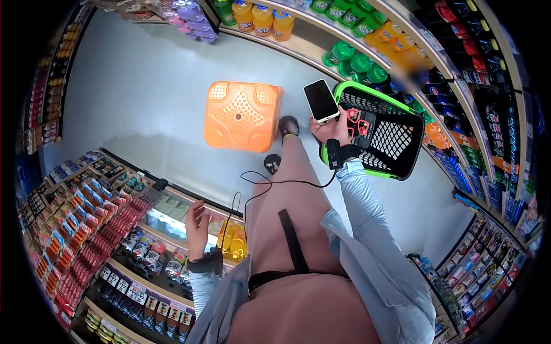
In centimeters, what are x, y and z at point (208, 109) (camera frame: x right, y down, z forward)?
(-30.2, -26.6, 64.1)

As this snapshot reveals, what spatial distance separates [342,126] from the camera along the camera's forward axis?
437 mm

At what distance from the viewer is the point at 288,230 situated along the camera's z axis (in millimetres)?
516

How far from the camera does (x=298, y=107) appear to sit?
1.105 metres

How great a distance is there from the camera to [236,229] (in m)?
1.229

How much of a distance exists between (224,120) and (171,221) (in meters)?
0.812

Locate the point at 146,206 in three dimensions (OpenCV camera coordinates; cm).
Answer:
(-85.6, 19.9, 85.7)

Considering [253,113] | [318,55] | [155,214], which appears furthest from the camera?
[155,214]

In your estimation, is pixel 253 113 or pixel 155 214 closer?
pixel 253 113

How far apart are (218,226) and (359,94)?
1.177m

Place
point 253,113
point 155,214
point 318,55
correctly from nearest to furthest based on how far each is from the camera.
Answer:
1. point 253,113
2. point 318,55
3. point 155,214

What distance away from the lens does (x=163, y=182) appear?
122.2 centimetres

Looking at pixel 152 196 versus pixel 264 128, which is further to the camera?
pixel 152 196

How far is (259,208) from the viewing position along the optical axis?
771 millimetres

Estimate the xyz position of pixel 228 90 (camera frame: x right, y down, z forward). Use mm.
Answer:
(-213, -333, 617)

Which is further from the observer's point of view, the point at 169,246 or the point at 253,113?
the point at 169,246

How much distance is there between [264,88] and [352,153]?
1.417ft

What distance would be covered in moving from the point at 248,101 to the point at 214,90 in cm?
14.8

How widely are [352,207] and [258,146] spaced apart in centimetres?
47.8

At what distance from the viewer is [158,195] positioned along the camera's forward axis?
103.6 cm

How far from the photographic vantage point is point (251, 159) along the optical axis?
1.221m

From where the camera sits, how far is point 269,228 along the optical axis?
0.595 m

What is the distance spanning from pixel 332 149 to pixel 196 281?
17.77 inches
